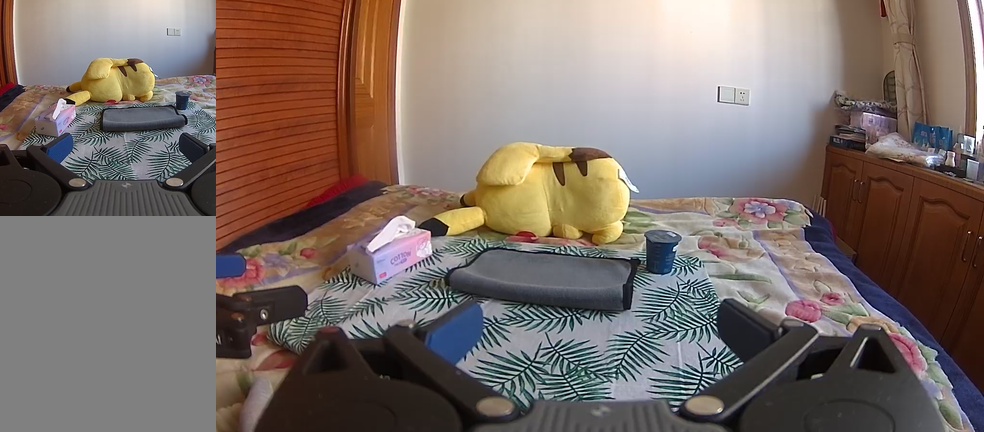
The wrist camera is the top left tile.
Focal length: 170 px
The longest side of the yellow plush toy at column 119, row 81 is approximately 18 inches.
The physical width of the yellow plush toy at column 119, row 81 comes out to 8 inches.
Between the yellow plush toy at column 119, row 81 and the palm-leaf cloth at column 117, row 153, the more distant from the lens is the yellow plush toy.
